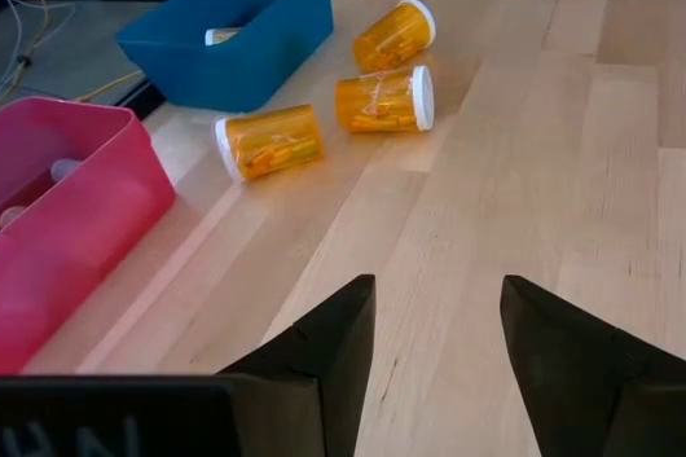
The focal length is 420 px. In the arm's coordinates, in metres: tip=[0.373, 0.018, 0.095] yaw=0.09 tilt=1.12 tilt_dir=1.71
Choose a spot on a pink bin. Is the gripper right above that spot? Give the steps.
Pink bin: at (49, 256)
Spot straight below the gripper: (447, 437)
Gap right in the picture ≈ -0.216 m
Gap up in the picture ≈ 0.090 m
Picture right, in the arm's axes = (cos(yaw), sin(yaw)) = (cos(0.09), sin(0.09)) = (0.996, 0.090)
Picture up, in the arm's axes = (-sin(yaw), cos(yaw)) = (-0.090, 0.996)
Move = gap right × picture right + gap up × picture up = -0.216 × (0.996, 0.090) + 0.090 × (-0.090, 0.996) = (-0.223, 0.070) m
Target = tip + move = (0.373, 0.018) + (-0.223, 0.070) = (0.150, 0.088) m
Distance to move = √((-0.223)² + 0.070²) = 0.234 m
Lined up (within 0.02 m)? 0.234 ≥ 0.02, so no
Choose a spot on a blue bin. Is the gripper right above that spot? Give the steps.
Blue bin: at (224, 77)
Spot straight below the gripper: (447, 437)
Gap right in the picture ≈ -0.163 m
Gap up in the picture ≈ 0.273 m
Picture right, in the arm's axes = (cos(yaw), sin(yaw)) = (cos(0.09), sin(0.09)) = (0.996, 0.090)
Picture up, in the arm's axes = (-sin(yaw), cos(yaw)) = (-0.090, 0.996)
Move = gap right × picture right + gap up × picture up = -0.163 × (0.996, 0.090) + 0.273 × (-0.090, 0.996) = (-0.187, 0.257) m
Target = tip + move = (0.373, 0.018) + (-0.187, 0.257) = (0.186, 0.275) m
Distance to move = √((-0.187)² + 0.257²) = 0.318 m
Lined up (within 0.02 m)? 0.318 ≥ 0.02, so no
